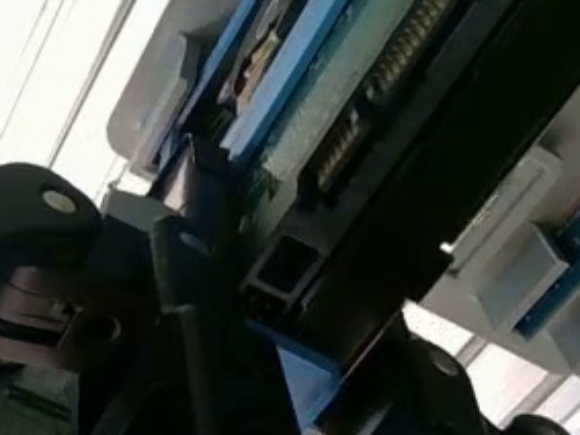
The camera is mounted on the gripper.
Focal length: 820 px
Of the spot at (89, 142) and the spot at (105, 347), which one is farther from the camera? spot at (89, 142)
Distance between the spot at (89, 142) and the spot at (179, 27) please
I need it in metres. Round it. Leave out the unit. 0.05
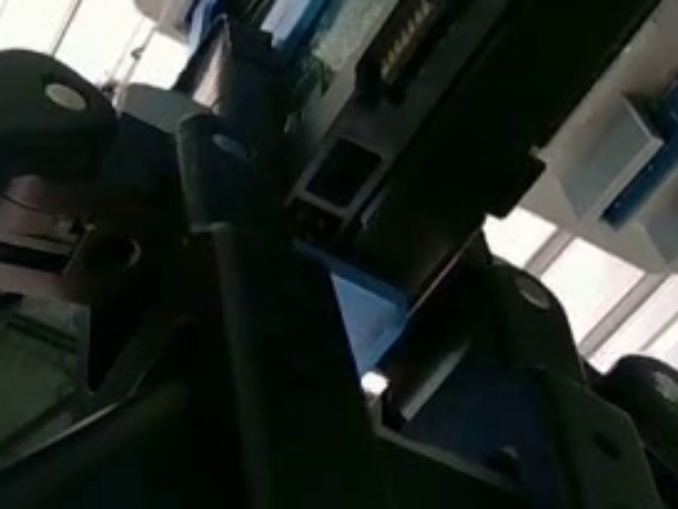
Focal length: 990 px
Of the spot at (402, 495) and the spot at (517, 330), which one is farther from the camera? spot at (517, 330)
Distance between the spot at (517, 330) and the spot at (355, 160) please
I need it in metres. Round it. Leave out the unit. 0.03
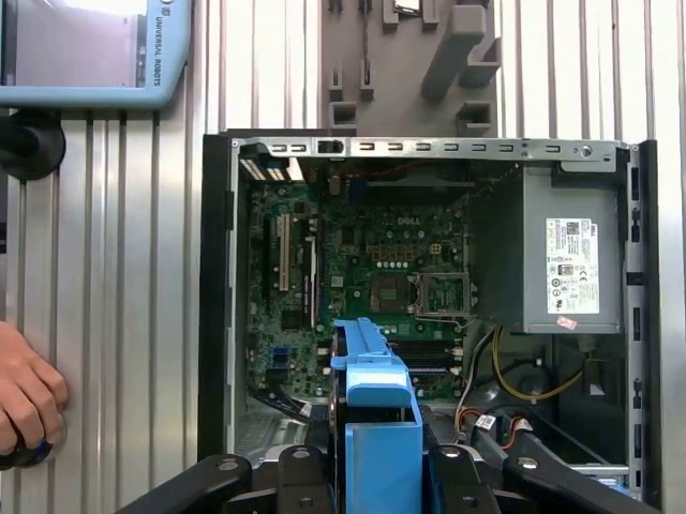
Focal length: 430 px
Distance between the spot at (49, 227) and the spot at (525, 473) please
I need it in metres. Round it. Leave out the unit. 0.57
